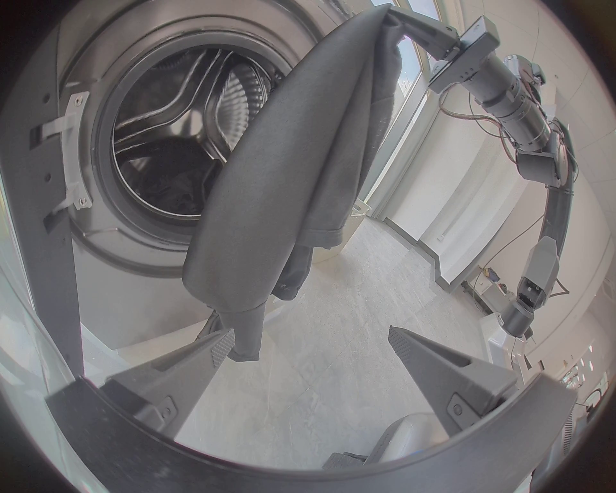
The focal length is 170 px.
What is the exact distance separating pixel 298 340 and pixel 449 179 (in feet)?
8.296

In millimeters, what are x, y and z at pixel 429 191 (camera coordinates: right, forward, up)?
(1628, 1863, 730)

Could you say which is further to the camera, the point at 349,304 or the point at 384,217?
the point at 384,217

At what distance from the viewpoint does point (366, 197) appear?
203.9 cm

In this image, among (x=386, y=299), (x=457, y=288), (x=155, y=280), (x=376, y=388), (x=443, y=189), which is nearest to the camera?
(x=155, y=280)

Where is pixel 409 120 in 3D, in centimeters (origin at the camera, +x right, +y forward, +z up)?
(115.4, 142.0, 142.9)

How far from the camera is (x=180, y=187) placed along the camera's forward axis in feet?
1.022

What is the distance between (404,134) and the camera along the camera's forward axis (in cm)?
158.5

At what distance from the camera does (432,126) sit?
1483 mm

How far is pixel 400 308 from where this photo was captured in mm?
906

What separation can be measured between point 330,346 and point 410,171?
7.442 ft

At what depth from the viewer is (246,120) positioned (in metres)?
0.416

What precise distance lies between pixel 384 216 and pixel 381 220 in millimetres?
80

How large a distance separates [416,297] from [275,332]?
110.3 cm

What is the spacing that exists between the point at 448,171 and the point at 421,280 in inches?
60.01

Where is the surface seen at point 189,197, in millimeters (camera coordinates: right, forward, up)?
(-259, 309, 106)

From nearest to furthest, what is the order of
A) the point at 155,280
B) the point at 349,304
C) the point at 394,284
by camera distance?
the point at 155,280
the point at 349,304
the point at 394,284

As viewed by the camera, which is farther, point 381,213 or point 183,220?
point 381,213

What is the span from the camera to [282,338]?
505 mm

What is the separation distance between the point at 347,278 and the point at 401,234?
5.931 ft

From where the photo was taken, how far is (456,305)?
4.348 feet

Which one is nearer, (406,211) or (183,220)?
(183,220)

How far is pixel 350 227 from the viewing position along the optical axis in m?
0.871
